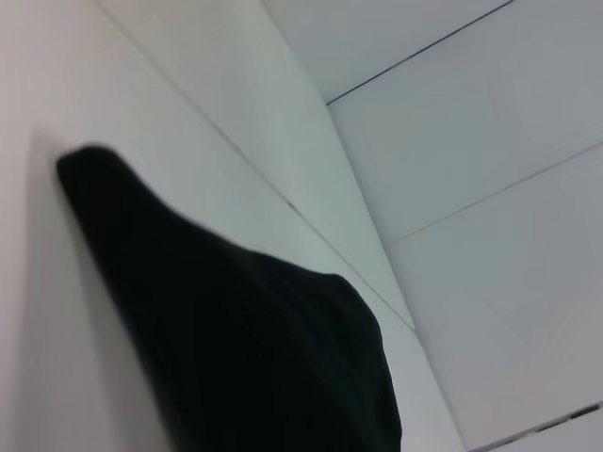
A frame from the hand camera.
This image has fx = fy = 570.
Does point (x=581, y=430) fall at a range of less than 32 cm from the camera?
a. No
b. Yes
a
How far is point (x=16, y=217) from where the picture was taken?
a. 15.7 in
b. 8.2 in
b
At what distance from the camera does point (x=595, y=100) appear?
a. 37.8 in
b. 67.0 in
a
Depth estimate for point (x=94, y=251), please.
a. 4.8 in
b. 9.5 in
b
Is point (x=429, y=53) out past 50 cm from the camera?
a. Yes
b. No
a
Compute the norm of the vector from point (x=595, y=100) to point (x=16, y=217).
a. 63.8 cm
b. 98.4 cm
b
